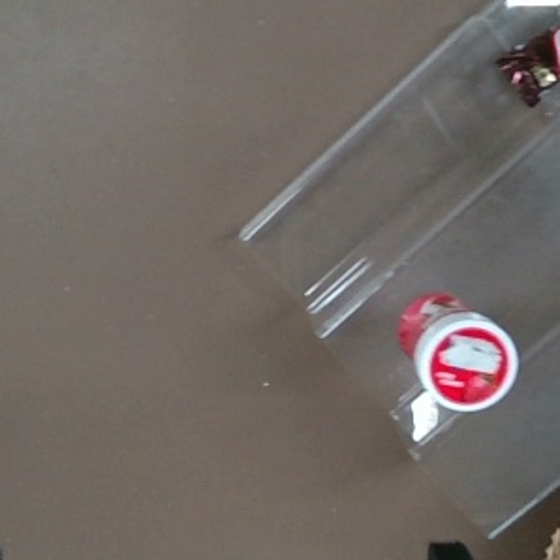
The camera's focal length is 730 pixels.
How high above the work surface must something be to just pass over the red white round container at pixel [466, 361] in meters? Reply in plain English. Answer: It reaches 0.172 meters.
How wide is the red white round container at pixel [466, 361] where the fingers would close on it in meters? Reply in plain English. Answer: 0.051 meters
